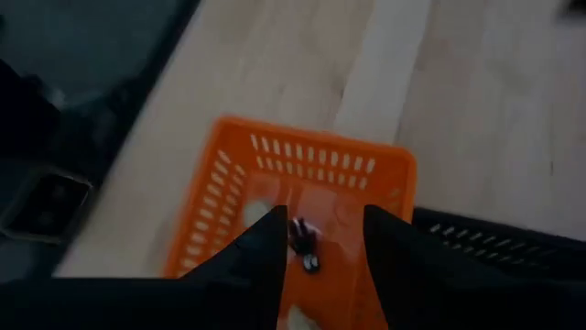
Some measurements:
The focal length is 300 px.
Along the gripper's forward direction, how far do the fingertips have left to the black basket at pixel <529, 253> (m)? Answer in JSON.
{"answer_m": 0.036}

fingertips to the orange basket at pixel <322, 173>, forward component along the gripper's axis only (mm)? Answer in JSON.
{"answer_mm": 87}

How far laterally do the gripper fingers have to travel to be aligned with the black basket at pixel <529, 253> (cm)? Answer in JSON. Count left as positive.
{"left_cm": -11.5}

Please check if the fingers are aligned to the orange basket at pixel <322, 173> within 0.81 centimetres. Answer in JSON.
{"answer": false}

